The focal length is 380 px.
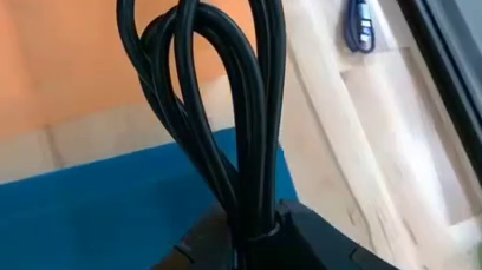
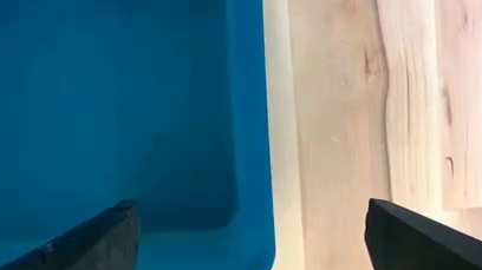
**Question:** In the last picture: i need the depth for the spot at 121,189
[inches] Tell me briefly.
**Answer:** Roughly 8.9 inches from the viewpoint.

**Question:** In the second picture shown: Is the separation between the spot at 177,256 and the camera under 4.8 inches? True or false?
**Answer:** false

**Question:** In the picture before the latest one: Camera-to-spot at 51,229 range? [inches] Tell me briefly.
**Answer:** Close to 10.3 inches.

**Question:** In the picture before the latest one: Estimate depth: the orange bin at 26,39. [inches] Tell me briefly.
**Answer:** About 11.7 inches from the camera.

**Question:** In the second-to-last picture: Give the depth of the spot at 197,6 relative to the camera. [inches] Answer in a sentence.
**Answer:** The spot at 197,6 sits about 3.2 inches away.

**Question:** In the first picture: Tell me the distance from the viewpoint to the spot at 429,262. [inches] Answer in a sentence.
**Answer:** That's 12.9 inches.

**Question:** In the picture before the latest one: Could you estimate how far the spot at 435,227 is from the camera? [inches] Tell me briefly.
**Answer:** Somewhere near 13.4 inches.

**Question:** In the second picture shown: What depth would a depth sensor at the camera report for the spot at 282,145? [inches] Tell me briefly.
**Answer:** Around 9.1 inches.

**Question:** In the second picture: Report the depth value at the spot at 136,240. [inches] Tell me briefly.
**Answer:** Looks like 3.9 inches.

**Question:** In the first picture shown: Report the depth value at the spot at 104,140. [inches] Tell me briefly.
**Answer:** 11.4 inches, roughly.

